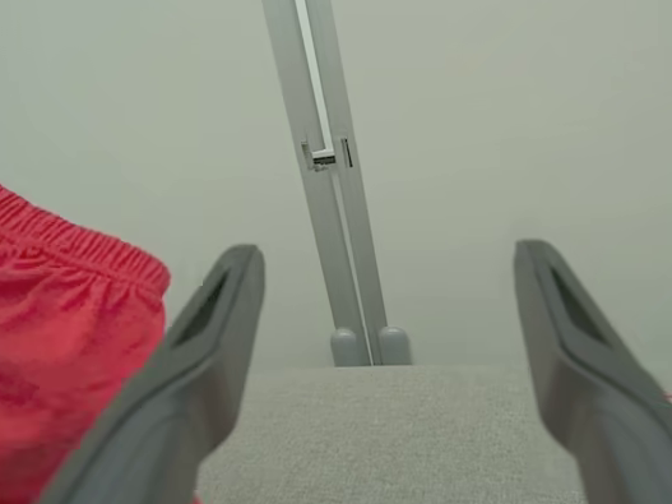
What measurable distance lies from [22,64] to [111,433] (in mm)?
915

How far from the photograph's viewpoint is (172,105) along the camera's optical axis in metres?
0.82

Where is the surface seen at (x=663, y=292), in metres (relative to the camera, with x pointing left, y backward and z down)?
(-0.398, -0.749, 0.050)

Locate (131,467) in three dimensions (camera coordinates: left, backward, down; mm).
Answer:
(22, -72, 24)

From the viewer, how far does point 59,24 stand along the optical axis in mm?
818

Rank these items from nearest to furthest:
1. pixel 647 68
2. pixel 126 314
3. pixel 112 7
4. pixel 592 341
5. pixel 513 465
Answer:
1. pixel 592 341
2. pixel 126 314
3. pixel 513 465
4. pixel 647 68
5. pixel 112 7

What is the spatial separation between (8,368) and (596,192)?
2.208 ft

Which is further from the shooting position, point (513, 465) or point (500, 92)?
point (500, 92)

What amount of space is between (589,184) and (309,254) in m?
0.37

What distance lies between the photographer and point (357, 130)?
77.5 cm

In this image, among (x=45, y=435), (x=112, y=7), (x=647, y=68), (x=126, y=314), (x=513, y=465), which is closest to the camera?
(x=45, y=435)

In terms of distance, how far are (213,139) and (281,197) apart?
11.6 centimetres

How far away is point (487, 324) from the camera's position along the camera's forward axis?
0.82 metres

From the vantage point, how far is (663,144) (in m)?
0.69

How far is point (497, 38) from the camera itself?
27.16 inches

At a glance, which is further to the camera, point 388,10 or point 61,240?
point 388,10

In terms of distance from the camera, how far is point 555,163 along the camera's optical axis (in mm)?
725

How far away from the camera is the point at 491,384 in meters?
0.47

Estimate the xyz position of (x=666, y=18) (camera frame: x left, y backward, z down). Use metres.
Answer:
(-0.353, -0.638, -0.249)

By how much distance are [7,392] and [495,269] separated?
0.67 meters

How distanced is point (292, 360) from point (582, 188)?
466 mm

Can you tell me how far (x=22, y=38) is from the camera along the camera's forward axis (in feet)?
2.75

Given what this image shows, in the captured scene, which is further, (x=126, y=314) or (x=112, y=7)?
(x=112, y=7)
